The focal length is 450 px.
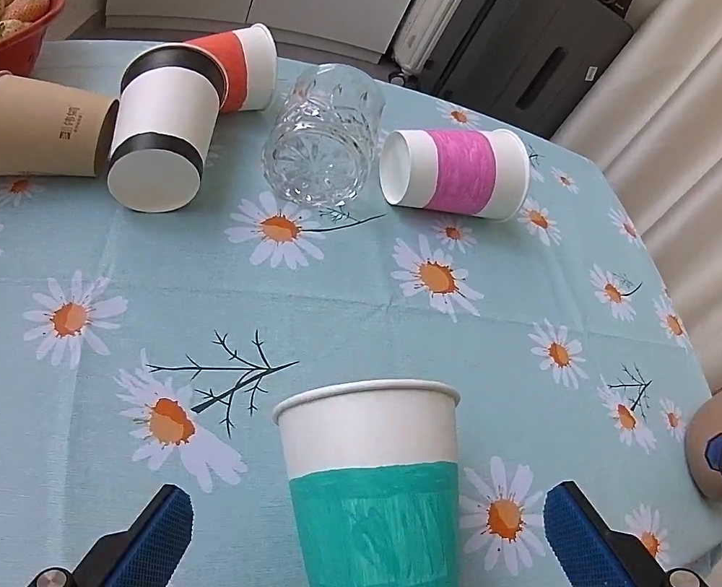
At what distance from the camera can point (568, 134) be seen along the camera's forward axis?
1.143 m

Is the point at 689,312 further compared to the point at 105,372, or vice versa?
the point at 689,312

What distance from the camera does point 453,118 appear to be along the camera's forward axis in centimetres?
45.0

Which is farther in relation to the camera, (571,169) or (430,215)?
(571,169)

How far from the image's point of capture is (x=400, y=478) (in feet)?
0.429

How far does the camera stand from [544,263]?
0.351 meters

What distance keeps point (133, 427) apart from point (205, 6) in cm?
154.0

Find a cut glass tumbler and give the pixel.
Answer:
[323, 135]

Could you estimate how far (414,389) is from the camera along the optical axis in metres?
0.143

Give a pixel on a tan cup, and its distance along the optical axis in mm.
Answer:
(37, 127), 192 mm

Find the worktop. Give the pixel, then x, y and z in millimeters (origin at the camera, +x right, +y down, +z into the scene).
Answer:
[45,258], at (-171, -26, 200)

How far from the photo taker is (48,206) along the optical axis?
0.219 meters

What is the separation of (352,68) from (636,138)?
0.998m

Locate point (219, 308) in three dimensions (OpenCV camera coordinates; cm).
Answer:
(-7.2, 0.6, 22.2)

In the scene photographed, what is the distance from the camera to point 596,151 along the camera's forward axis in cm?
107.4

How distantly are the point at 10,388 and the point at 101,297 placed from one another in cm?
6.6

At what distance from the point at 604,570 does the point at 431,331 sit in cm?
19.5

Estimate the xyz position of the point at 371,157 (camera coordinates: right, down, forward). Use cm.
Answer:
(0.6, -8.5, 26.8)

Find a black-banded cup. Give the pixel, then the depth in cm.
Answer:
(161,131), 20.8 cm

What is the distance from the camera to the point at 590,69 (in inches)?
39.70

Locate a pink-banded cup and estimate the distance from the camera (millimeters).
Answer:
[454,170], 288 millimeters

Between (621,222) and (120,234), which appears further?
(621,222)

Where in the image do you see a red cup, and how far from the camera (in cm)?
[241, 66], 27.5 cm
